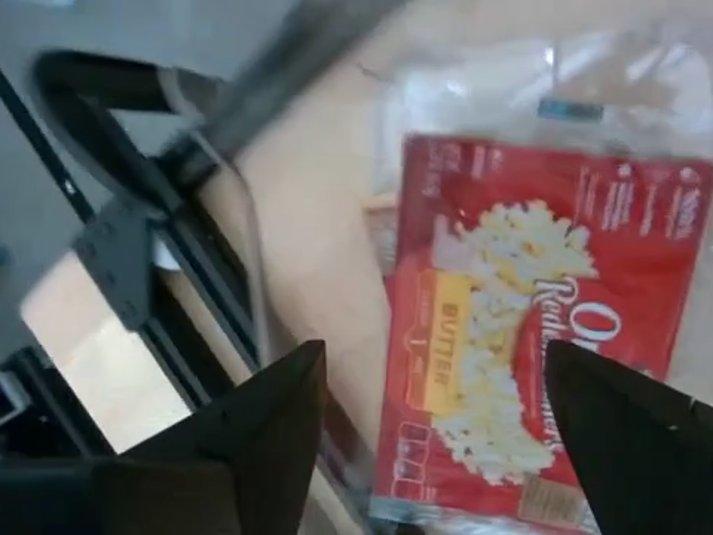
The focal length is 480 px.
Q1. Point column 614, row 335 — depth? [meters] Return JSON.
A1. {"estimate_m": 0.163}

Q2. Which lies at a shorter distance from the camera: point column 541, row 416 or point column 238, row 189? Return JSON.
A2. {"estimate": "point column 541, row 416"}

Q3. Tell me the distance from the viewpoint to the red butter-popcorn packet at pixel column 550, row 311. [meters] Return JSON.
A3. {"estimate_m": 0.169}

